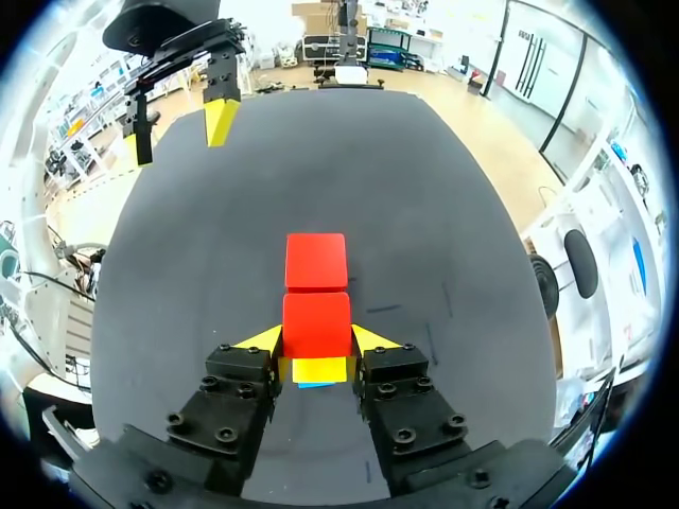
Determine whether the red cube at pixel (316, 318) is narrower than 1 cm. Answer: Nope.
